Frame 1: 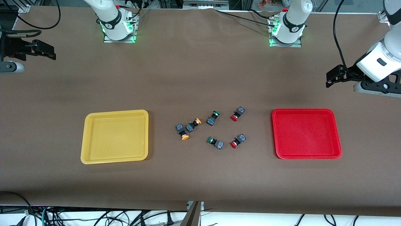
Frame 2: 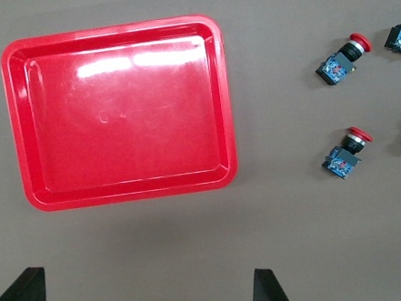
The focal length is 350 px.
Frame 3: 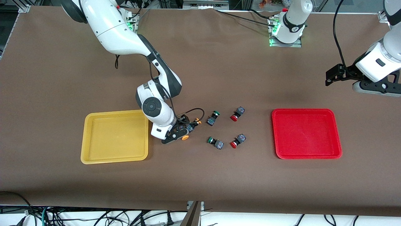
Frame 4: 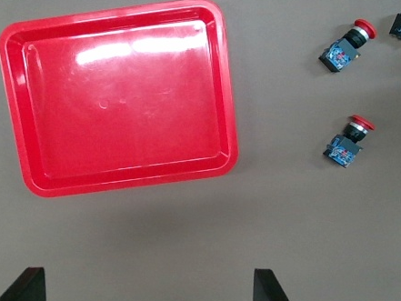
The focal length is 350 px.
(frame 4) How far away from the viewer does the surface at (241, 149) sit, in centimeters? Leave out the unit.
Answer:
56.9
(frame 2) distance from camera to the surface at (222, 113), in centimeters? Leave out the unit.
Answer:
53.8
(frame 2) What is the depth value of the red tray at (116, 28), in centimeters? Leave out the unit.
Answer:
50.1
